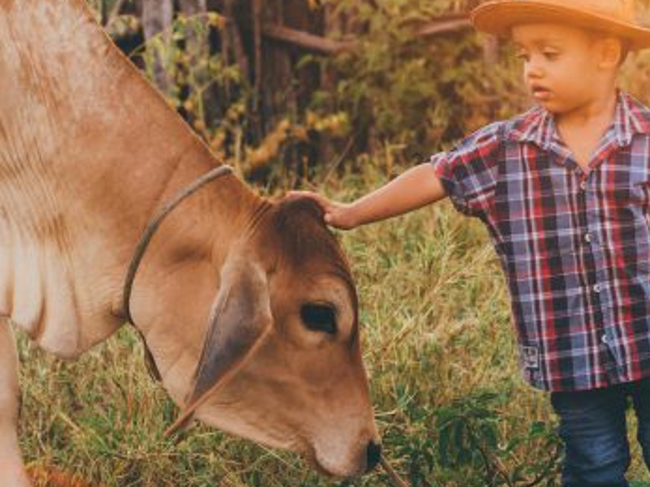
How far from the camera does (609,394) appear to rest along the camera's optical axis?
3.36 m

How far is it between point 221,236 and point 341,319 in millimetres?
311

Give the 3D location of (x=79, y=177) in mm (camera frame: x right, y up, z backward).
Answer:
(-527, 143, -3366)

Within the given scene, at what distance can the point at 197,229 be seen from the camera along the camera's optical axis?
11.0ft

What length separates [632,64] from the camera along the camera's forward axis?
21.5ft

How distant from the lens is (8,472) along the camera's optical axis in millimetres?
3674

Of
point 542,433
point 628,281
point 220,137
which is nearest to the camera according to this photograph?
point 628,281

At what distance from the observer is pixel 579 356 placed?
10.7ft

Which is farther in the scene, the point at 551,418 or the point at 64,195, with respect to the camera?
the point at 551,418

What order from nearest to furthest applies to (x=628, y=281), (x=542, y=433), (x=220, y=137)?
(x=628, y=281), (x=542, y=433), (x=220, y=137)

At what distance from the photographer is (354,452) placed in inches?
134

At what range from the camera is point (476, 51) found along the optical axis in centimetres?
681

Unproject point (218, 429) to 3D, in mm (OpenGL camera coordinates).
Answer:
(-253, -441, -3710)

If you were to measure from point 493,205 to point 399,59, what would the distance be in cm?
337

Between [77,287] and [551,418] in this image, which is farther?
[551,418]

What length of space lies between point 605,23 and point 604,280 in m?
0.53

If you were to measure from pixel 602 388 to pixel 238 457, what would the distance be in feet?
3.55

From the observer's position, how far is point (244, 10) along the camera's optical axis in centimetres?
697

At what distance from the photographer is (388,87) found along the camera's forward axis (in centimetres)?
663

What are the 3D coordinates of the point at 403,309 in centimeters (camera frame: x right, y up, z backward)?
(23, -20, -464)

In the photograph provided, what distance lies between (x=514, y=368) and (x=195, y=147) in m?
1.38

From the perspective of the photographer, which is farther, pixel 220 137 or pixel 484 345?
pixel 220 137

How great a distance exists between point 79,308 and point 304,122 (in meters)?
3.64
